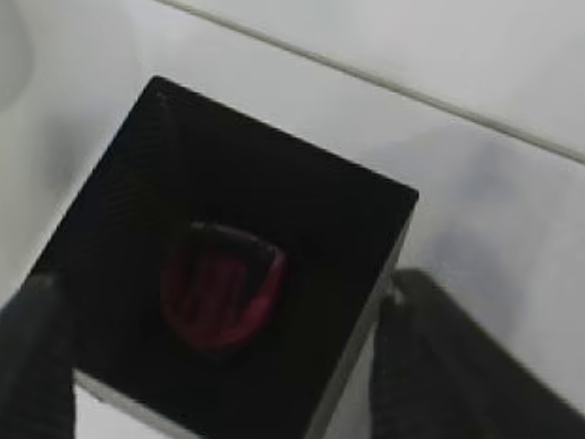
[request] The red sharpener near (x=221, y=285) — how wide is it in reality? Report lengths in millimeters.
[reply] 38mm.
